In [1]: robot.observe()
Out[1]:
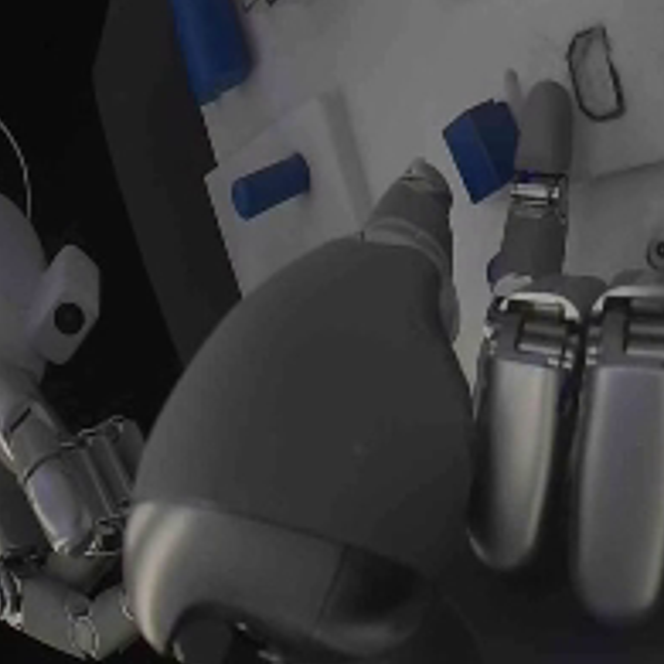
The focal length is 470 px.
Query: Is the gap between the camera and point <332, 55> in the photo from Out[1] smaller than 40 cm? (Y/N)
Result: Y.
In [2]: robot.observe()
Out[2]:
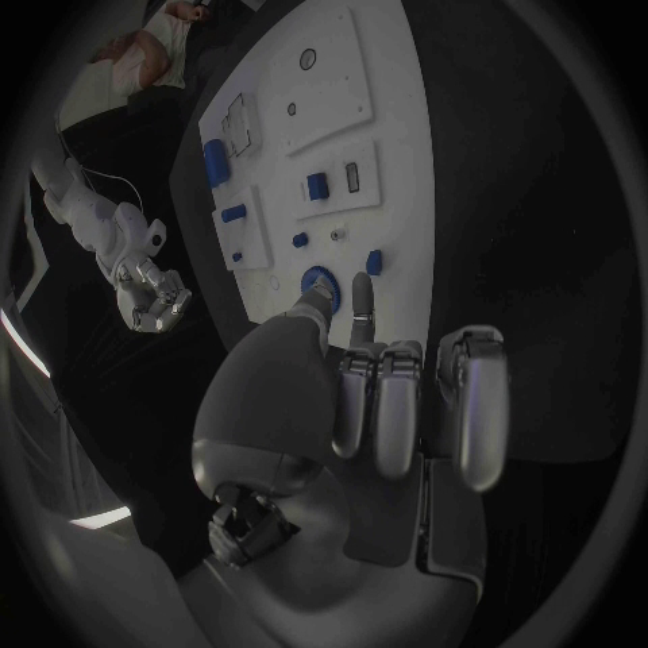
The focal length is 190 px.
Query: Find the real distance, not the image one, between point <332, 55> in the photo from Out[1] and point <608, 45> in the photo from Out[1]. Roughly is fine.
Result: 13 cm.
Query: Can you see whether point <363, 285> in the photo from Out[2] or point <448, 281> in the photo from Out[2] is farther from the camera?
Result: Point <448, 281> in the photo from Out[2].
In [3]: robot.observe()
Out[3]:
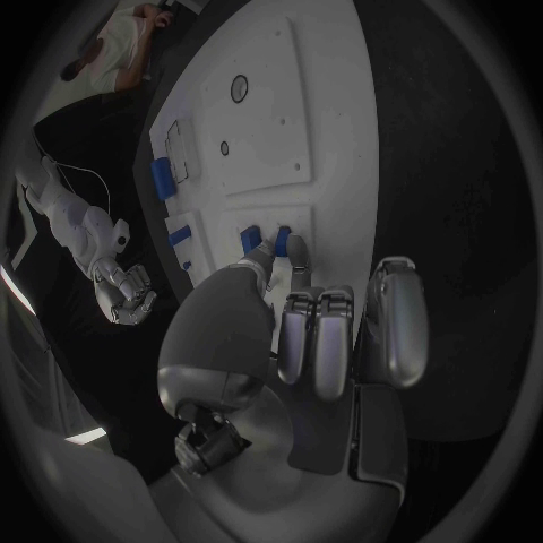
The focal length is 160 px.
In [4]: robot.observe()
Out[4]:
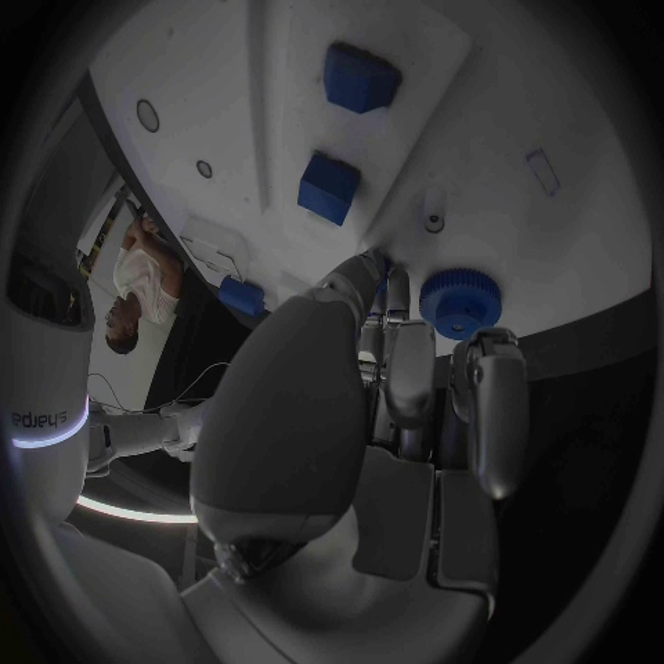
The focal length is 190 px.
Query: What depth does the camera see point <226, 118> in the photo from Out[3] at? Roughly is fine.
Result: 11 cm.
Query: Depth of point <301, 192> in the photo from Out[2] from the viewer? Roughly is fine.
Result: 19 cm.
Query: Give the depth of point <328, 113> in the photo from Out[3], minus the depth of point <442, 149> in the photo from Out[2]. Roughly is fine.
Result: -3 cm.
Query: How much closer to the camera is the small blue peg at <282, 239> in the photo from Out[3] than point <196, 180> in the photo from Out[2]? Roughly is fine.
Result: 18 cm.
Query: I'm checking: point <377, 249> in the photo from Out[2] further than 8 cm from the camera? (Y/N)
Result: Y.
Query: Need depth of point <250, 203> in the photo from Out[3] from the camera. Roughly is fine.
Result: 15 cm.
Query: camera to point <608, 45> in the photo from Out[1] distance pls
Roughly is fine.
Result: 10 cm.
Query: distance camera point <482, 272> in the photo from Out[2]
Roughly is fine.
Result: 13 cm.
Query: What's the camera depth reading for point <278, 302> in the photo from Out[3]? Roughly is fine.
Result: 20 cm.
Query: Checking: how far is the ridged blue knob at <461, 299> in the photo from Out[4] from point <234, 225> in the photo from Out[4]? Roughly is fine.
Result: 18 cm.
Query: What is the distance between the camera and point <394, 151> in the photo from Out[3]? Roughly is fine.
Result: 7 cm.
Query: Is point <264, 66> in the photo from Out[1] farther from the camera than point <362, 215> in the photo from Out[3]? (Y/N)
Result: Y.
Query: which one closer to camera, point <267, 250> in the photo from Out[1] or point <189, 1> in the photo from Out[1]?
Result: Point <189, 1> in the photo from Out[1].
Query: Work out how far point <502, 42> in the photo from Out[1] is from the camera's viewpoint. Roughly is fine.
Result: 13 cm.
